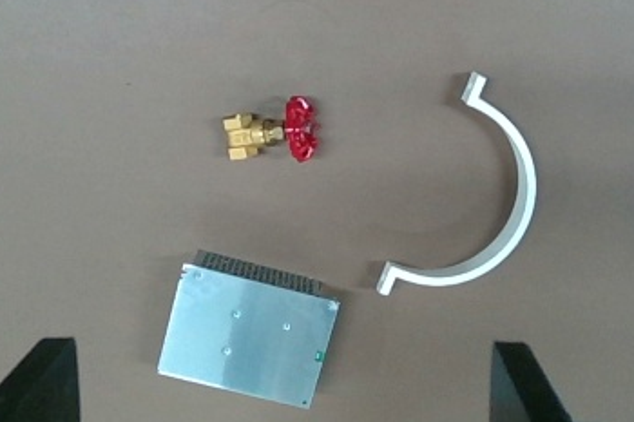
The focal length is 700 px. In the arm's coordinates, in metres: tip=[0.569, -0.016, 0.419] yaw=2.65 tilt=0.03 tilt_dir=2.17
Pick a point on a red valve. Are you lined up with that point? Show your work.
Red valve: at (299, 125)
Going straight down, the gripper lands at: (300, 144)
Offset right in the image ≈ 0.000 m
Offset up in the image ≈ 0.015 m
Image right, in the arm's axes = (cos(yaw), sin(yaw)) = (cos(2.65), sin(2.65)) = (-0.882, 0.472)
Image up, in the arm's axes = (-sin(yaw), cos(yaw)) = (-0.472, -0.882)
Move = offset right × image right + offset up × image up = 0.000 × (-0.882, 0.472) + 0.015 × (-0.472, -0.882) = (-0.007, -0.013) m
Target = tip + move = (0.569, -0.016) + (-0.007, -0.013) = (0.562, -0.029) m
Distance to move = √((-0.007)² + (-0.013)²) = 0.015 m
Lined up (within 0.02 m)? 0.015 < 0.02, so yes
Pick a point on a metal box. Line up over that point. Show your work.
Metal box: at (252, 325)
Going straight down, the gripper lands at: (300, 144)
Offset right in the image ≈ -0.041 m
Offset up in the image ≈ -0.149 m
Image right, in the arm's axes = (cos(yaw), sin(yaw)) = (cos(2.65), sin(2.65)) = (-0.882, 0.472)
Image up, in the arm's axes = (-sin(yaw), cos(yaw)) = (-0.472, -0.882)
Move = offset right × image right + offset up × image up = -0.041 × (-0.882, 0.472) + (-0.149) × (-0.472, -0.882) = (0.106, 0.112) m
Target = tip + move = (0.569, -0.016) + (0.106, 0.112) = (0.675, 0.096) m
Distance to move = √(0.106² + 0.112²) = 0.154 m
Lined up before moving (within 0.02 m)? 0.154 ≥ 0.02, so no
